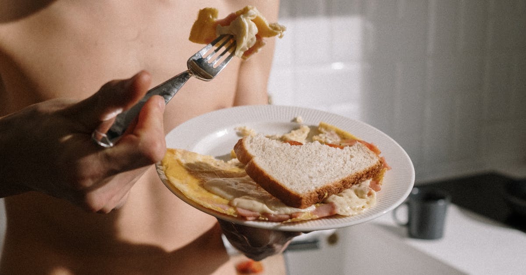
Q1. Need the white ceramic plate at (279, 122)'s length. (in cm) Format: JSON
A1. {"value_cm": 27.3}

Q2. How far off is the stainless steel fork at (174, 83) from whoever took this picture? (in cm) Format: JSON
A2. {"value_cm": 53.5}

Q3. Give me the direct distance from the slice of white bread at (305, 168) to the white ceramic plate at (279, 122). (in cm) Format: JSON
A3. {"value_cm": 10.3}

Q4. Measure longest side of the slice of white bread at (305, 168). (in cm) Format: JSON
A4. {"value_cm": 14.5}

